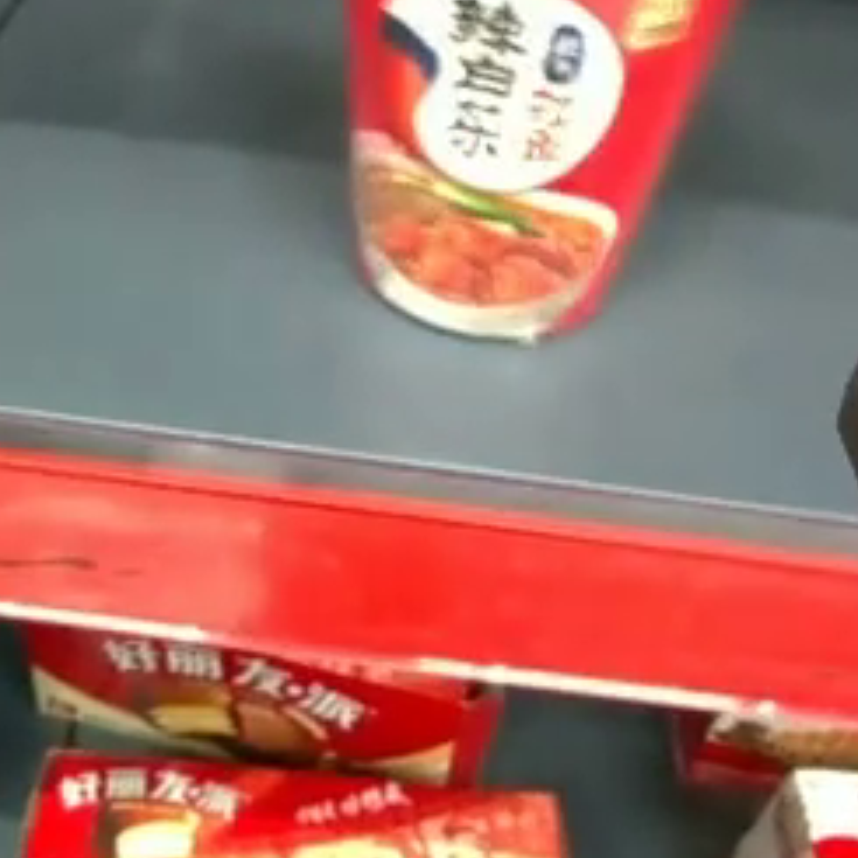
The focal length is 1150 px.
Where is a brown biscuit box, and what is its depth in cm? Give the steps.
Position in the image: (222, 702)
Edges: (37, 679), (489, 736)
Size in the image = √((489 - 37)² + (736 - 679)²) = 456 px
True size ≈ 24.7 cm
Distance = focal length · true size / size in the image = 1150 · 24.7 / 456 = 62.3 cm
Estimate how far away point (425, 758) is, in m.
0.600
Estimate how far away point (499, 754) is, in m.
0.666
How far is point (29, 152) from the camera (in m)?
0.342
